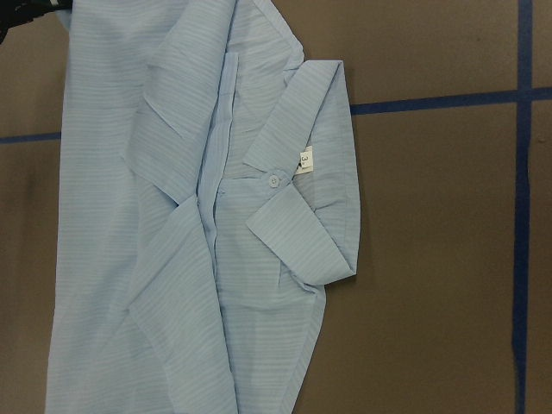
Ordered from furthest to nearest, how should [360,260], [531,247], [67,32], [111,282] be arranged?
[67,32], [111,282], [360,260], [531,247]

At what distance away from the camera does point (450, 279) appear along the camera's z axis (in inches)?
12.56

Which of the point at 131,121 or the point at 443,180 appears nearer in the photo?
the point at 443,180

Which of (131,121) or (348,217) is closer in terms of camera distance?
(348,217)

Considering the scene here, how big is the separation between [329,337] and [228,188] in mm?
178

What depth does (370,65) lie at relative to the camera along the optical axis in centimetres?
36.7

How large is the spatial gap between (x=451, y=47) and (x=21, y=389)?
640 millimetres

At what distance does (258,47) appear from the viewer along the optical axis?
16.73 inches

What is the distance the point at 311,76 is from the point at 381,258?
0.18 meters

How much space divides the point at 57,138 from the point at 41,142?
3.2 centimetres

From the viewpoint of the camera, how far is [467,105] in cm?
32.9

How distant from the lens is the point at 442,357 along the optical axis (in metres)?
0.32

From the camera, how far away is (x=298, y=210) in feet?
1.24

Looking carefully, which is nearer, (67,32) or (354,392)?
(354,392)

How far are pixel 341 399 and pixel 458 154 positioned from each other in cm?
23.0

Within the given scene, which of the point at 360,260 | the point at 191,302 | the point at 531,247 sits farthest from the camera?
the point at 191,302

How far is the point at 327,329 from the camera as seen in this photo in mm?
355

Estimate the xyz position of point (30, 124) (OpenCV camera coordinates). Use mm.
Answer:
(-360, -119, 581)

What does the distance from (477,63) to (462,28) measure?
0.04 meters

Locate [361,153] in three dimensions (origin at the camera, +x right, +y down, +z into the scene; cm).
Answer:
(7.7, -4.7, 36.1)

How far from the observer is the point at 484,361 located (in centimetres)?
30.3

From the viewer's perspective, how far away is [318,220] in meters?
0.37

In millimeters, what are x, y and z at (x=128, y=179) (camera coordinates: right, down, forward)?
(-176, -31, 475)
